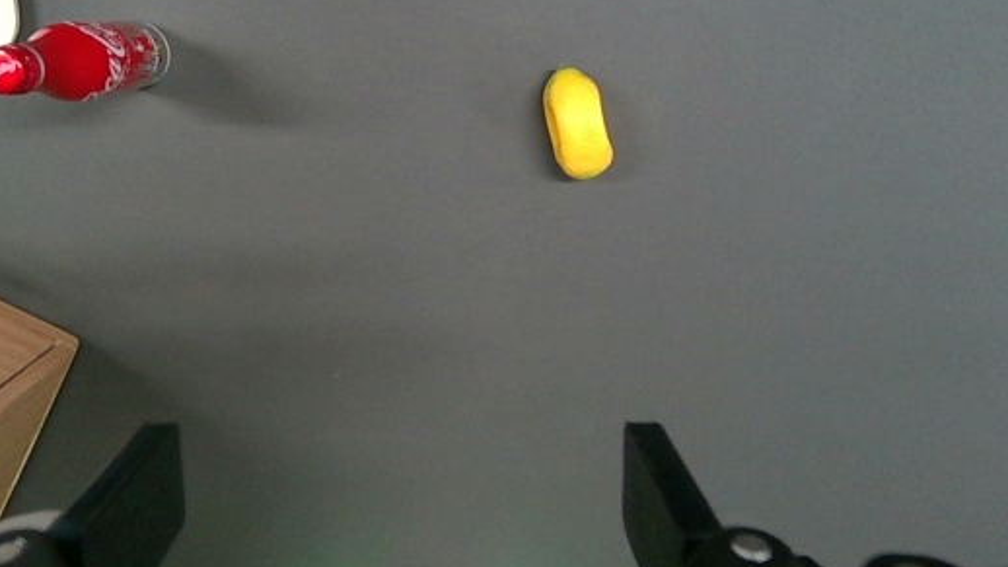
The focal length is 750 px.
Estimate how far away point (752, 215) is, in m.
0.611
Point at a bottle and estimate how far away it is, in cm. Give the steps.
Location: (74, 61)
Edges: (72, 22), (72, 100)
Apparent span = 100 - 22 = 78 px
Actual span ≈ 5.1 cm
Distance from the camera = focal length · actual span / apparent span = 750 · 5.1 / 78 = 49.0 cm
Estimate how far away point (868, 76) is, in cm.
58.9
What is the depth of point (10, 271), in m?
0.614
